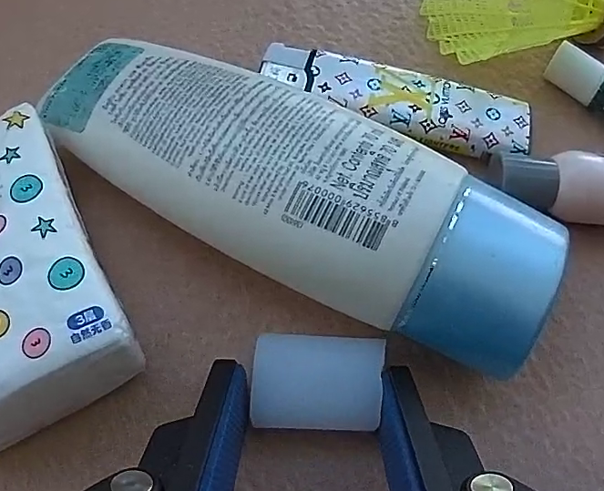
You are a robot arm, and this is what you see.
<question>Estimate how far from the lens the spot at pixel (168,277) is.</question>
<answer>about 14.1 centimetres</answer>
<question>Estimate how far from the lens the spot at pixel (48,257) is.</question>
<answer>about 11.2 centimetres</answer>
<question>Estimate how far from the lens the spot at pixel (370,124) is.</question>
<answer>about 13.3 centimetres</answer>
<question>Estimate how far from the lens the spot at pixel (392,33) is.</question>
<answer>about 17.9 centimetres</answer>
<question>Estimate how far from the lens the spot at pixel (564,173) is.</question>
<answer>about 13.9 centimetres</answer>
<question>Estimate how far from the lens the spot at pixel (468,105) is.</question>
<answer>about 15.4 centimetres</answer>
